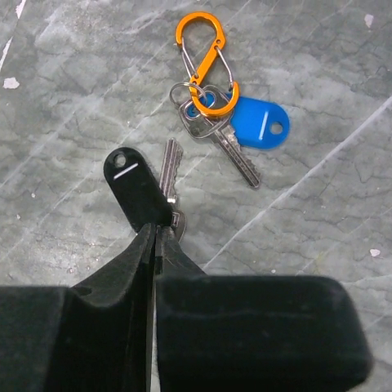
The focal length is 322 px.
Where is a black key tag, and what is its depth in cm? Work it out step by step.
Position in the image: (135, 186)
Edge pixels: (114, 149), (156, 224)
Span in pixels = √((156 − 114)² + (224 − 149)²) = 86 px
True span ≈ 4.3 cm
Depth = focal length × true span ÷ span in pixels = 322 × 4.3 ÷ 86 = 16.1 cm
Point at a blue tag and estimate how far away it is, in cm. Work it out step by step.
Position in the image: (256, 129)
Edge pixels: (231, 118), (289, 131)
Span in pixels = √((289 − 231)² + (131 − 118)²) = 59 px
True span ≈ 2.8 cm
Depth = focal length × true span ÷ span in pixels = 322 × 2.8 ÷ 59 = 15.3 cm
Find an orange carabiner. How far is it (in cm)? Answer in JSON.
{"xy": [203, 57], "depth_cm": 15.5}
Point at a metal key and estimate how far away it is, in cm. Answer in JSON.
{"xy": [168, 175], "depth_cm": 16.1}
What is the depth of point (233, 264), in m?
0.16
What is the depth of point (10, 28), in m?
0.17
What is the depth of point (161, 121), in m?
0.16
